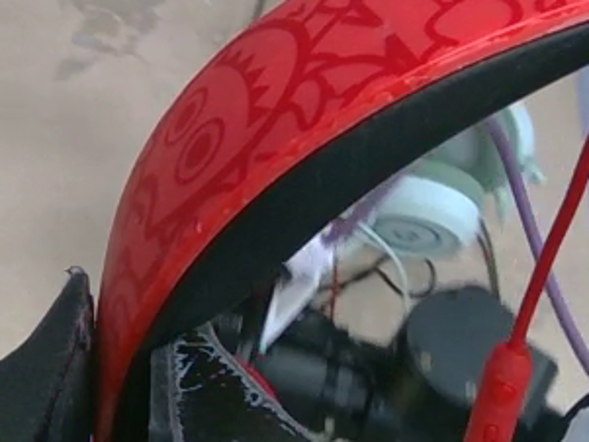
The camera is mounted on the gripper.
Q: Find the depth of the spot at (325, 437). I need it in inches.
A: The depth is 18.4 inches.
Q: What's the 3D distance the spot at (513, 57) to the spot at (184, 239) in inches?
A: I'd say 1.6 inches.
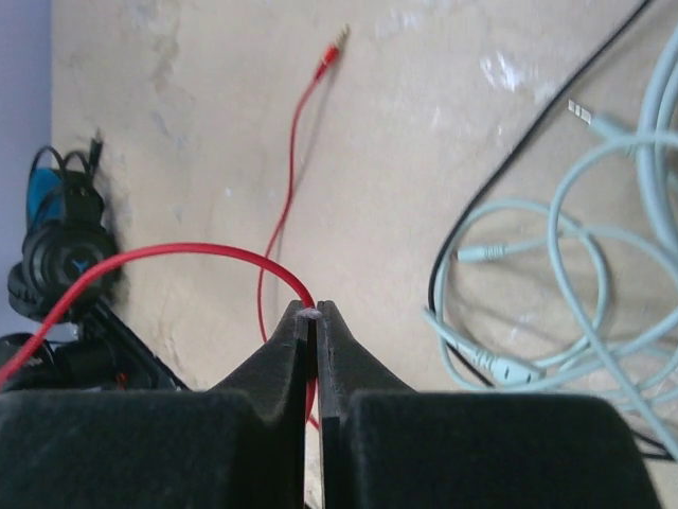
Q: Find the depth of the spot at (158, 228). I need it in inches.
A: The depth is 19.0 inches.
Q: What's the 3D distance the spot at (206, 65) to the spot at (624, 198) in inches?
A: I'd say 13.3 inches.
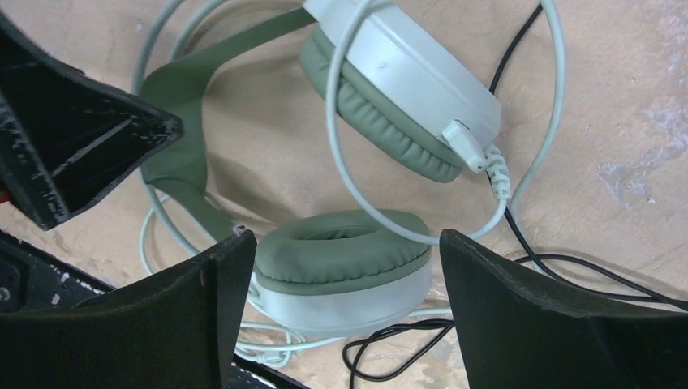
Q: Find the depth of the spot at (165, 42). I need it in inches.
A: The depth is 10.0 inches.
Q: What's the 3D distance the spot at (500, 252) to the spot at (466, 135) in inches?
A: I'd say 5.0 inches.
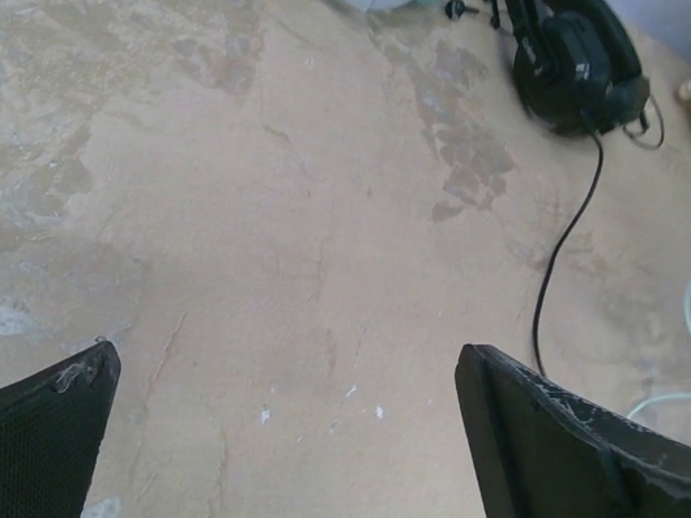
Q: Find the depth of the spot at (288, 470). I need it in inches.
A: The depth is 11.0 inches.
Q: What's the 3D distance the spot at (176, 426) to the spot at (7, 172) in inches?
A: I'd say 5.4 inches.
